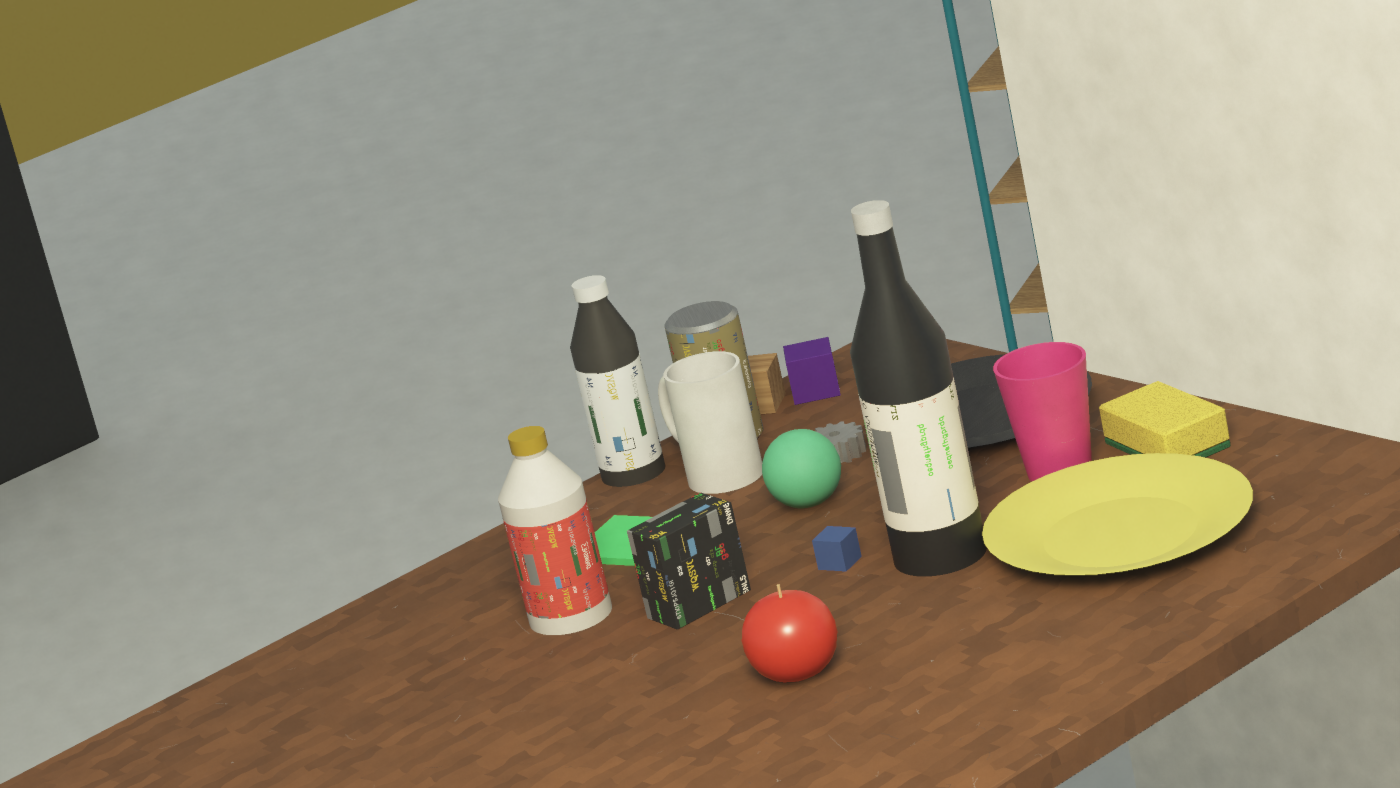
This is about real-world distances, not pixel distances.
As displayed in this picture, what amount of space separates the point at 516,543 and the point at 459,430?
106.15 inches

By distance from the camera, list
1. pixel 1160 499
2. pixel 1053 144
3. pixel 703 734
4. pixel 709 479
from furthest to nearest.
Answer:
1. pixel 1053 144
2. pixel 709 479
3. pixel 1160 499
4. pixel 703 734

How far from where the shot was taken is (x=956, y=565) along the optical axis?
2.81 meters

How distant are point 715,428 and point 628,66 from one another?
4207 millimetres

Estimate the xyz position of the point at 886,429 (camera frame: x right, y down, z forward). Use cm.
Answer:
(14.6, 2.8, 276.6)

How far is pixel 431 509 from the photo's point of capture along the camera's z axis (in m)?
5.25

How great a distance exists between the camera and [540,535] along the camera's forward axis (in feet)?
9.24

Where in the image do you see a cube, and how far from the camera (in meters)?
(811, 370), 3.183 meters

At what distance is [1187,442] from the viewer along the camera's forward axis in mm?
2893

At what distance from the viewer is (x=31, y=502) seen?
561.8cm

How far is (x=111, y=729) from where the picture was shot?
2.86m

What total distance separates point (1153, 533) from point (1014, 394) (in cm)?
18.0

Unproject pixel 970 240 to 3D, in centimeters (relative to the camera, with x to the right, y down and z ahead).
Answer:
(44.5, -25.3, 582.5)

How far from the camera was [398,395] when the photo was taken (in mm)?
5716

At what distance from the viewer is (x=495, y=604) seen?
2.93 metres

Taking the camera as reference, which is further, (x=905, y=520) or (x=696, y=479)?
(x=696, y=479)

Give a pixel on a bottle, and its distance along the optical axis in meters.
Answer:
[911,413], 2.754 meters

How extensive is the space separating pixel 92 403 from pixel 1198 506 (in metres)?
3.48

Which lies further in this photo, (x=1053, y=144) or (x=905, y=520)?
(x=1053, y=144)
